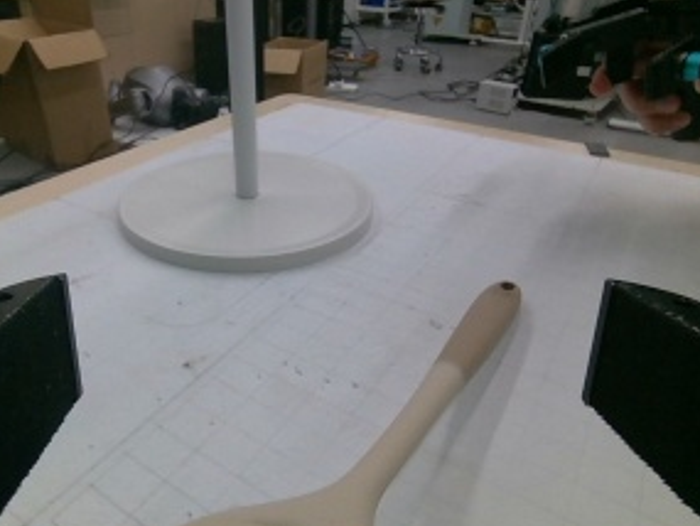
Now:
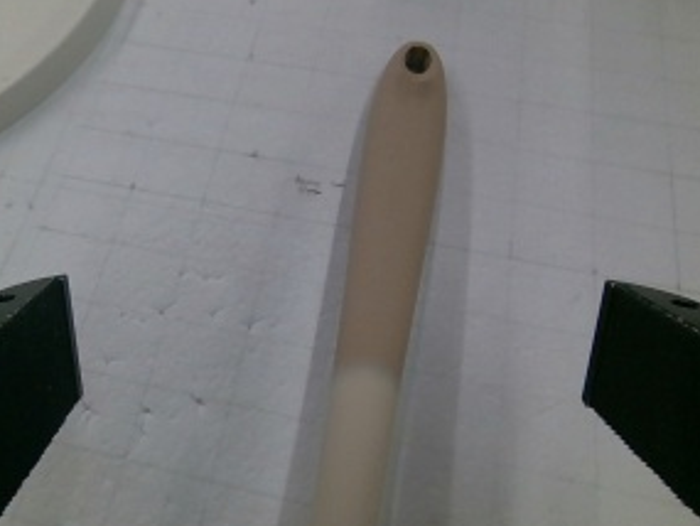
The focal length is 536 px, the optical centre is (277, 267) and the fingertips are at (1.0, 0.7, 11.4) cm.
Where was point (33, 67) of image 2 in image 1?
[312, 247]
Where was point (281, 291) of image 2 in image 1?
[410, 358]
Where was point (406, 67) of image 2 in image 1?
[501, 287]
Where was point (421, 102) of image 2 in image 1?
[505, 298]
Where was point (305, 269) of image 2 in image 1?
[425, 353]
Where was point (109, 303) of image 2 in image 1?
[320, 339]
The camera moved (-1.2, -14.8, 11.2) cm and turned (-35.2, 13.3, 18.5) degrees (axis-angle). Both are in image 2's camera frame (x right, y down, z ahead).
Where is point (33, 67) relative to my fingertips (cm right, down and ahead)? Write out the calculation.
Match in image 1: (312, 247)
Lens distortion: small
Corrected for the turn = (312, 247) rotated by (35.2, -13.3, -18.5) degrees = (102, -130)
Parallax in y = -130 − 67 = -197 px
Pixels from centre = -130 − 267 = -397 px
Depth = (focal length × move down − pixels from centre × move ahead) / parallax = (536 × (-14.8) − (-397) × 11.2) / (-197) = (-7932.8 − (-4446.4)) / (-197) = -3486.4 / (-197) = 17.7 cm
Right of the camera ≈ -8.2 cm
Down from the camera ≈ -6.7 cm
Offset = (right, down, depth) − fingertips = (-8.2, -6.7, 17.7) − (1.0, 0.7, 11.4) = (-9.2, -7.4, 6.3) cm
Between the fingers? no
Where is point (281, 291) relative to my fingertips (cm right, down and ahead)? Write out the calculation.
Match in image 1: (410, 358)
Lens distortion: small
Corrected for the turn = (410, 358) rotated by (35.2, -13.3, -18.5) degrees = (254, -14)
Parallax in y = -14 − 291 = -305 px
Pixels from centre = -14 − 267 = -281 px
Depth = (focal length × move down − pixels from centre × move ahead) / parallax = (536 × (-14.8) − (-281) × 11.2) / (-305) = (-7932.8 − (-3147.2)) / (-305) = -4785.6 / (-305) = 15.7 cm
Right of the camera = (x − centre x) × depth / focal length = (281 − 277) × 15.7 / 536 = 0.1 cm
Down from the camera = (y − centre y) × depth / focal length = (291 − 267) × 15.7 / 536 = 0.7 cm
Offset = (right, down, depth) − fingertips = (0.1, 0.7, 15.7) − (1.0, 0.7, 11.4) = (-0.9, 0.0, 4.3) cm
Between the fingers? no
